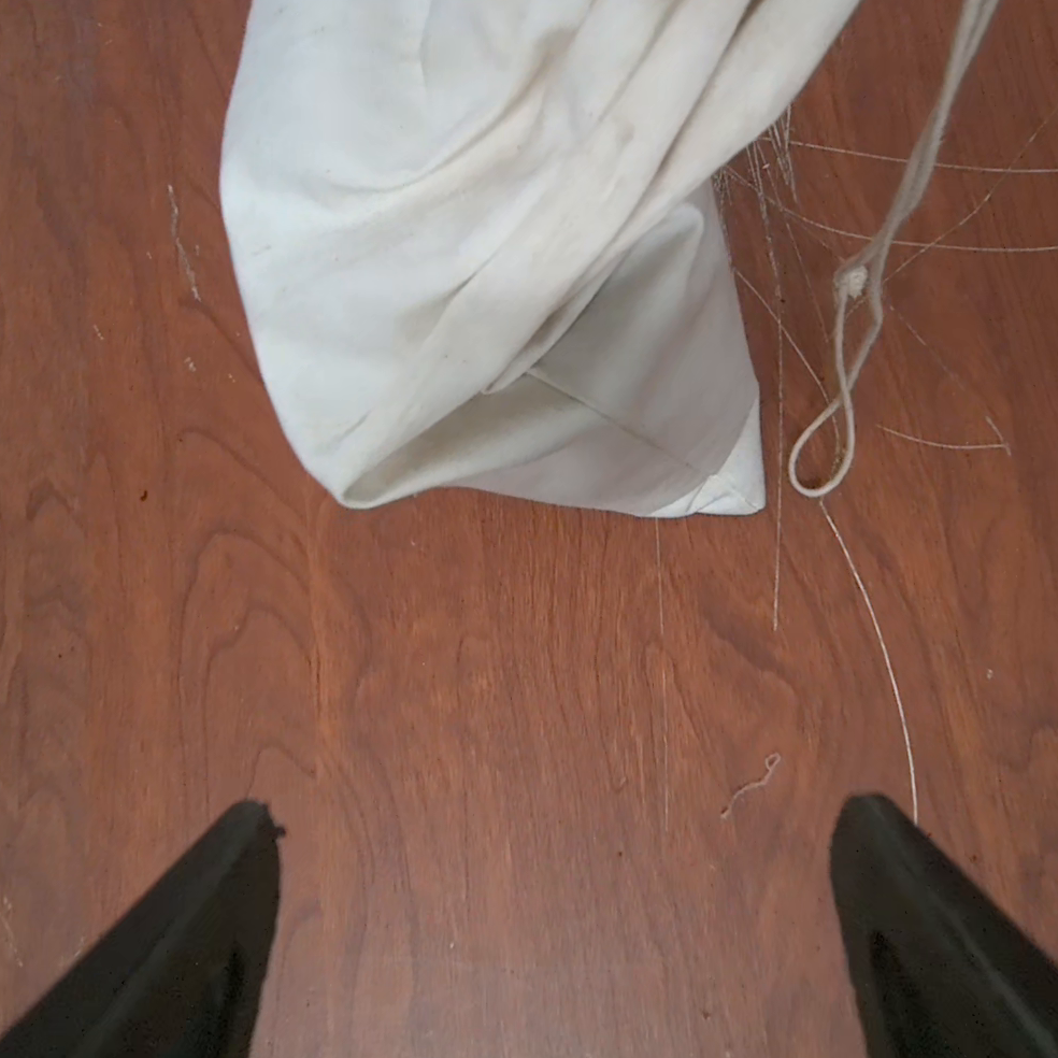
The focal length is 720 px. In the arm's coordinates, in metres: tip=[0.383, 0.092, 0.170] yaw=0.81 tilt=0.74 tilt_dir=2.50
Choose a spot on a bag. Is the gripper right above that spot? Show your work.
Bag: at (552, 9)
Spot straight below the gripper: (617, 724)
Error right in the picture ≈ -0.002 m
Error up in the picture ≈ 0.118 m
Picture right, in the arm's axes = (cos(yaw), sin(yaw)) = (cos(0.81), sin(0.81)) = (0.689, 0.724)
Picture up, in the arm's axes = (-sin(yaw), cos(yaw)) = (-0.724, 0.689)
Move = error right × picture right + error up × picture up = -0.002 × (0.689, 0.724) + 0.118 × (-0.724, 0.689) = (-0.087, 0.080) m
Goal = tip + move = (0.383, 0.092) + (-0.087, 0.080) = (0.296, 0.172) m
Distance to move = √((-0.087)² + 0.080²) = 0.118 m
Lined up (within 0.02 m)? 0.118 ≥ 0.02, so no
